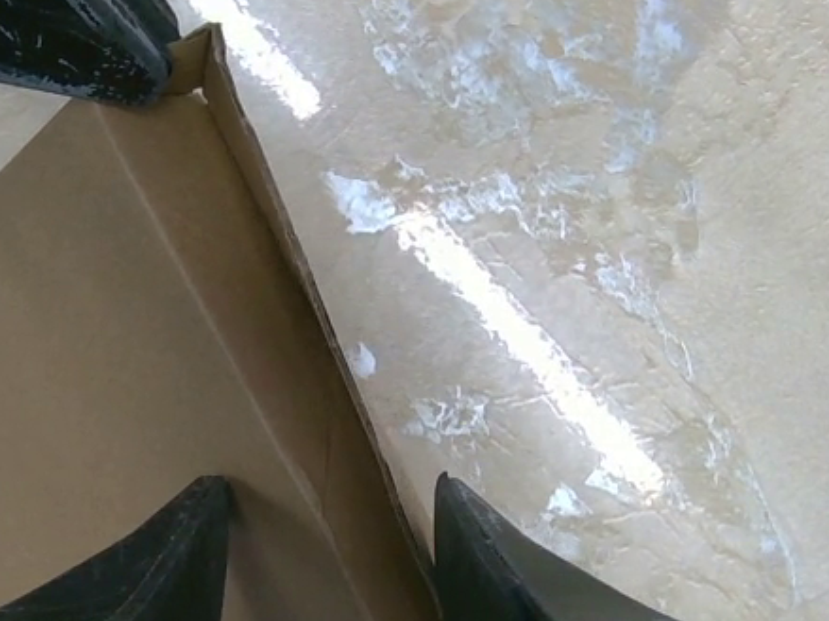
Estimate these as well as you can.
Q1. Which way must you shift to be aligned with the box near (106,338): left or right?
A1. Left.

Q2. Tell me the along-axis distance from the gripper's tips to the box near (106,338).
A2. 2.4 centimetres.

